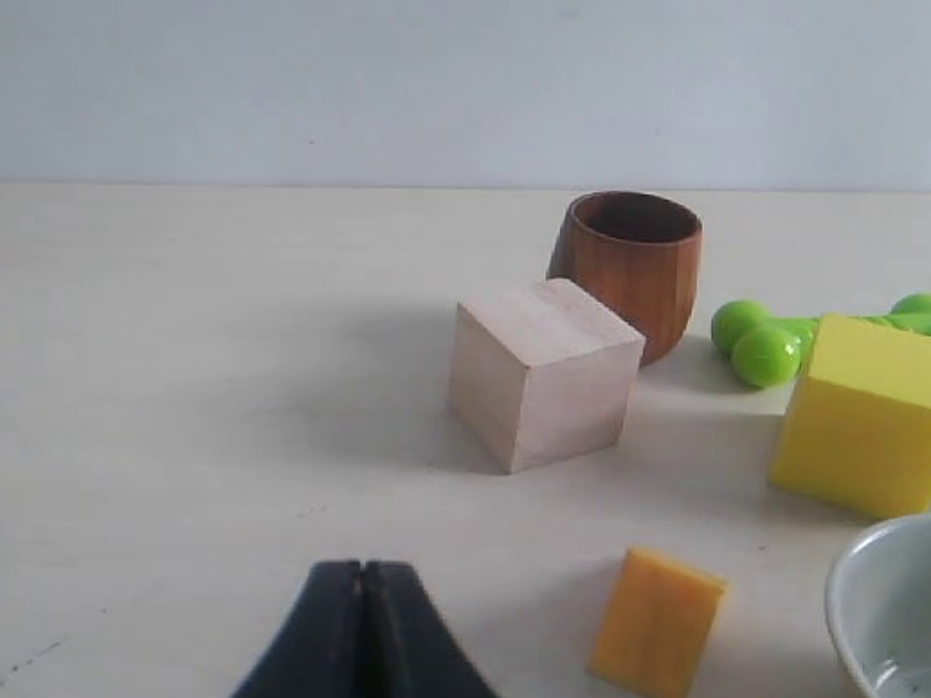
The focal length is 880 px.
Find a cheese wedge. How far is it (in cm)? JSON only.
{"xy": [658, 625], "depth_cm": 30.0}
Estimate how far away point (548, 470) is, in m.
0.41
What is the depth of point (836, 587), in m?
0.27
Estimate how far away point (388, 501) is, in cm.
38.9
